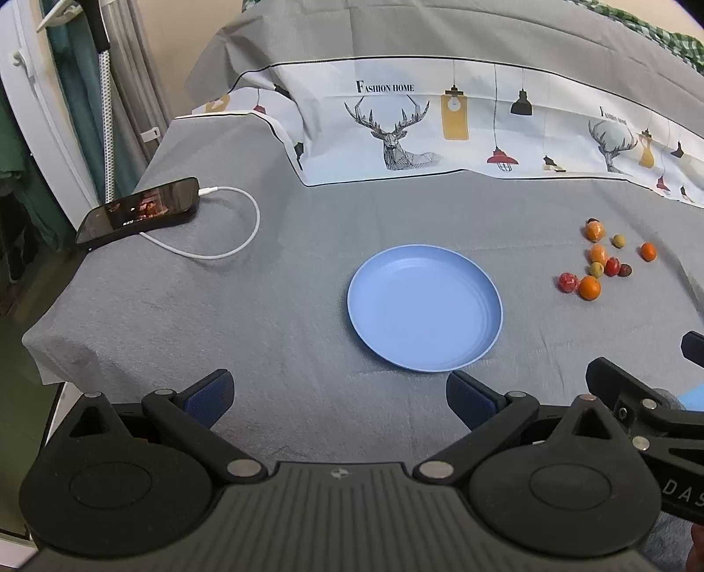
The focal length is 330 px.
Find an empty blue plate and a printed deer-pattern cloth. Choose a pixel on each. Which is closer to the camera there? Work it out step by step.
Empty blue plate: at (425, 308), depth ≈ 41.0 cm
Printed deer-pattern cloth: at (440, 118), depth ≈ 63.4 cm
Depths: 41.0 < 63.4
Closer: empty blue plate
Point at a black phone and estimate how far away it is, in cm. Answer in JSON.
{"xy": [139, 210], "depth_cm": 31.1}
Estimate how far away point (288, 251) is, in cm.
46.2
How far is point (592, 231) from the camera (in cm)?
46.4
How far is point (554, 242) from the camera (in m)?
0.475
